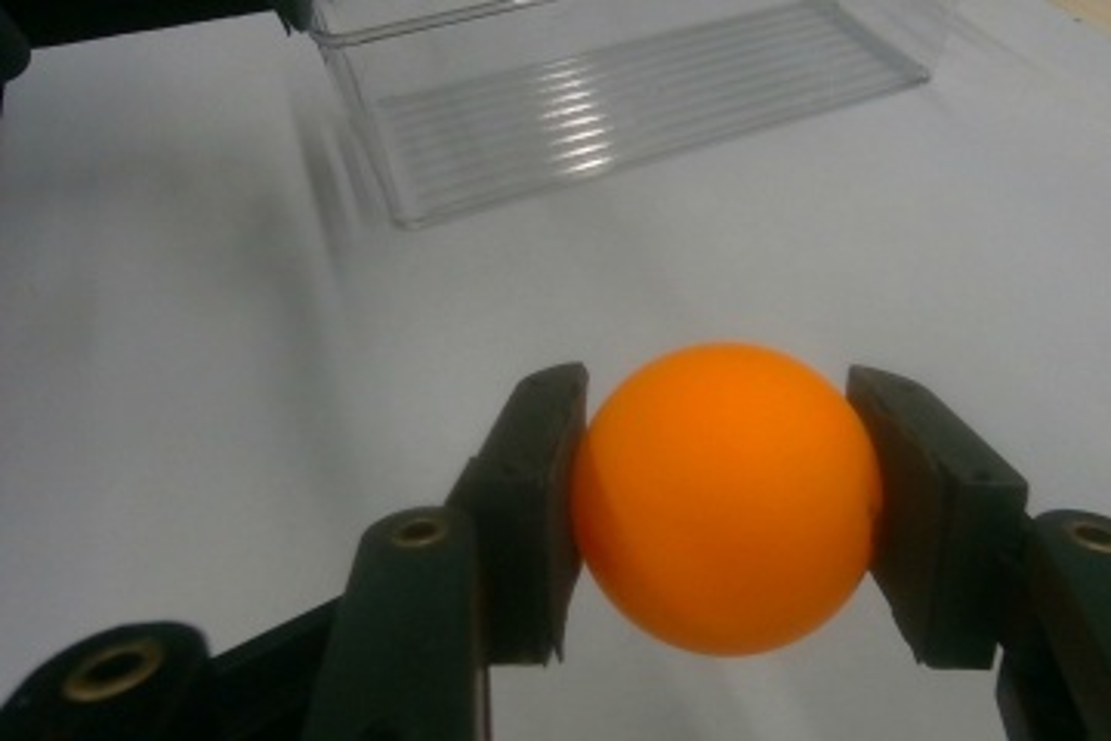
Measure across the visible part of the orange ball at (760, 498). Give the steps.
Real size ≈ 3.4 cm
Edge pixels: (572, 498), (881, 498)
Apparent size = 881 - 572 = 309 px
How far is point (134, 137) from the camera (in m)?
0.288
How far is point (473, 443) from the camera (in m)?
0.197
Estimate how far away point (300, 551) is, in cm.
17.7
